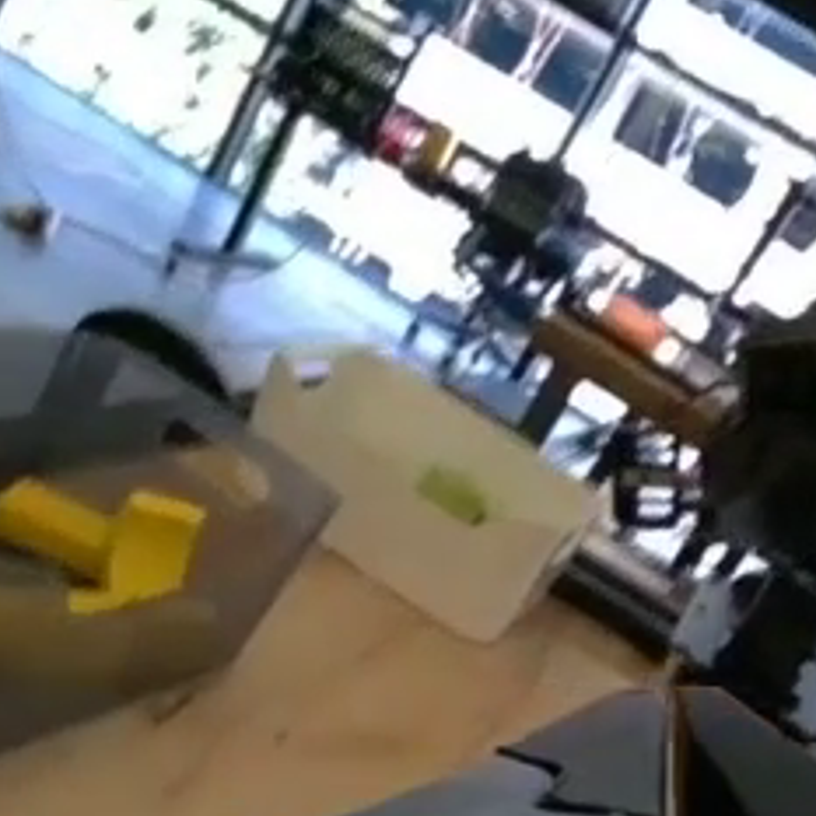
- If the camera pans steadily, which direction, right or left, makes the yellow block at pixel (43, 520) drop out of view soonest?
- right
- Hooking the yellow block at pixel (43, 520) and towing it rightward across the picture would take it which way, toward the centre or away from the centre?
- toward the centre
